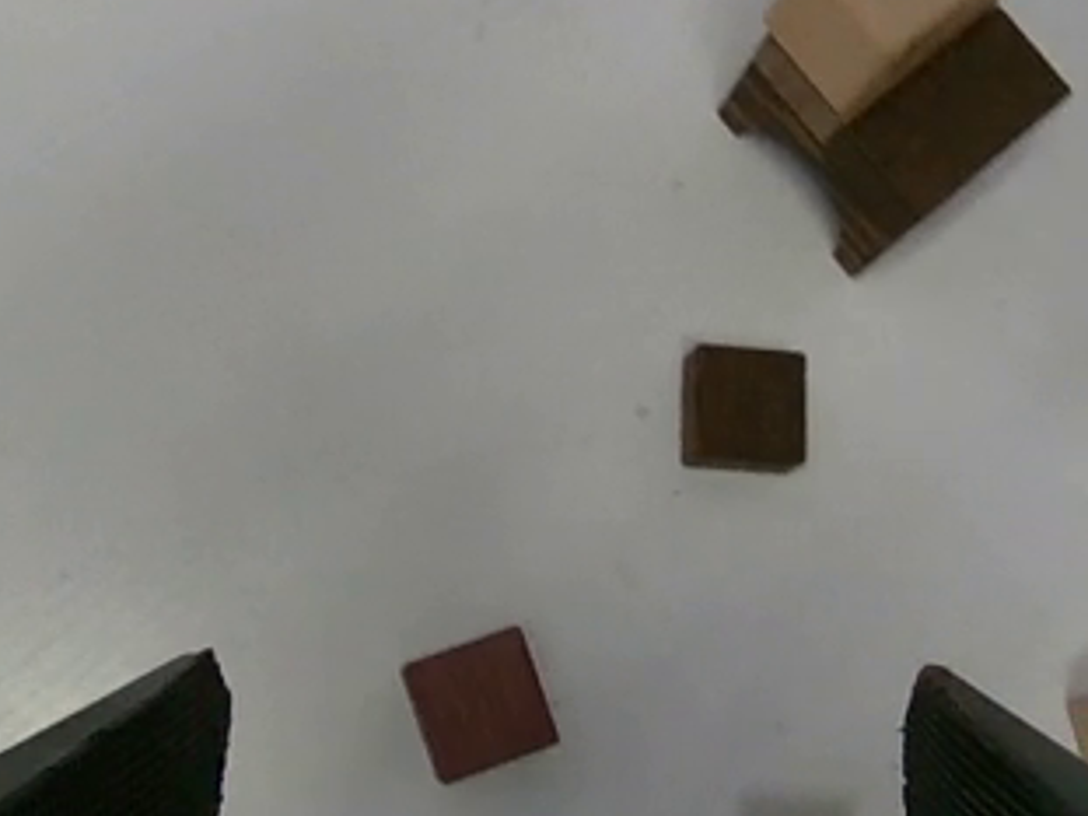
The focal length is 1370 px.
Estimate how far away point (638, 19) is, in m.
0.373
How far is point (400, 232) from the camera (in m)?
0.348
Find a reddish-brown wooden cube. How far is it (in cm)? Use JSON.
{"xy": [481, 705], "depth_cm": 31.9}
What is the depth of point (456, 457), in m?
0.342
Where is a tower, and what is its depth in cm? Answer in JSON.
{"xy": [897, 57], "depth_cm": 31.0}
